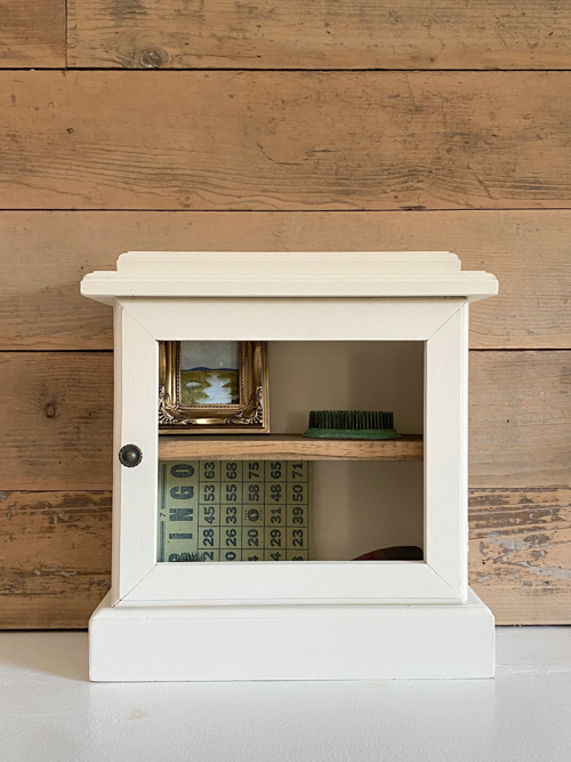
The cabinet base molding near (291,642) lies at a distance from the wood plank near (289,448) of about 6.6 inches.
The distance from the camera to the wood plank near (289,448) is 38.3 inches.
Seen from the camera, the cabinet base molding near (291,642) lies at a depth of 37.2 inches.
